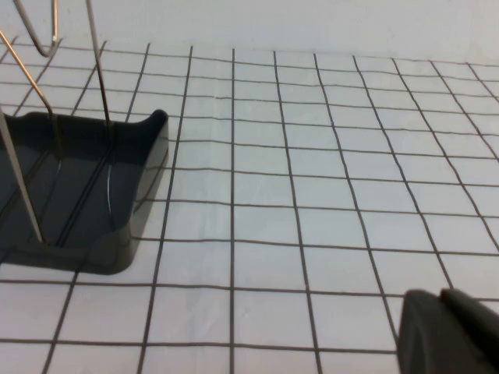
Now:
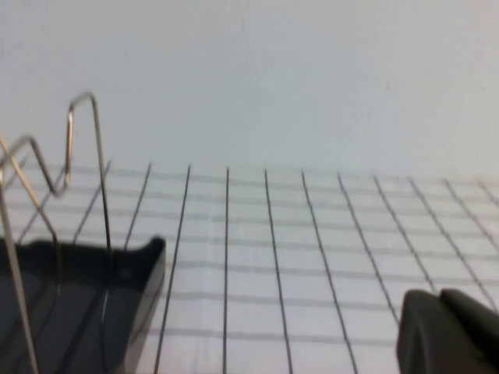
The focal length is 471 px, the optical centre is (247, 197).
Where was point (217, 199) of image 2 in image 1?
[223, 79]
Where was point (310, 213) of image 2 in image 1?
[322, 94]
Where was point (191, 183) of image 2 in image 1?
[194, 63]
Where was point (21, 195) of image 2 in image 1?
[14, 71]
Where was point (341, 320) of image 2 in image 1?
[354, 194]
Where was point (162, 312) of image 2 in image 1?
[167, 184]
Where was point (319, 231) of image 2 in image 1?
[331, 111]
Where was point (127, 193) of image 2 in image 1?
[125, 73]
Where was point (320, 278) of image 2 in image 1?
[331, 153]
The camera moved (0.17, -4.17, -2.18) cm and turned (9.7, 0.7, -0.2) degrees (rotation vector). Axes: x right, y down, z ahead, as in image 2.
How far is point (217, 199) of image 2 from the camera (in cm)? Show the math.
Same point in image 1: (223, 79)
Lens distortion: small
With the camera's turn undone = (223, 79) rotated by (-9.7, -0.7, 0.2) degrees = (218, 161)
Disparity in y = 161 − 199 = -38 px
Pixels from centre = 161 − 197 = -36 px
Depth = (focal length × move down − pixels from centre × move ahead) ÷ disparity = (471 × (-4.17) − (-36) × (-2.18)) ÷ (-38) = (-1964.07 − 78.48) ÷ (-38) = -2042.55 ÷ (-38) = 53.8 cm
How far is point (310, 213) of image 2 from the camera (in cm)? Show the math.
Same point in image 1: (322, 94)
Lens distortion: small
With the camera's turn undone = (322, 94) rotated by (-9.7, -0.7, 0.2) degrees = (315, 176)
Disparity in y = 176 − 213 = -37 px
Pixels from centre = 176 − 197 = -21 px
Depth = (focal length × move down − pixels from centre × move ahead) ÷ disparity = (471 × (-4.17) − (-21) × (-2.18)) ÷ (-37) = (-1964.07 − 45.78) ÷ (-37) = -2009.85 ÷ (-37) = 54.3 cm
